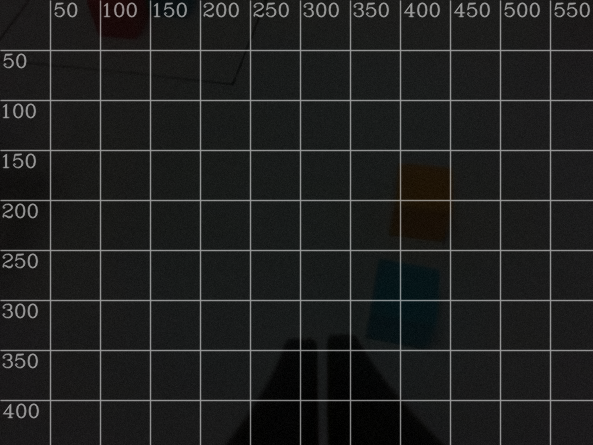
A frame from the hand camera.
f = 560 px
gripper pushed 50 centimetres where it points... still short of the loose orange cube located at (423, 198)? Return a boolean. False
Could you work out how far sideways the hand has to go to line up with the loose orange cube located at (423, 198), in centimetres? For the loose orange cube located at (423, 198): 8.8 centimetres to the right.
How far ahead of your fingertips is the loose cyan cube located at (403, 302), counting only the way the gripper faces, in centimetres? Something like 20.7 centimetres.
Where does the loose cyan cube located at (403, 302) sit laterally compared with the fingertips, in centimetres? 6.5 centimetres to the right, more or less.
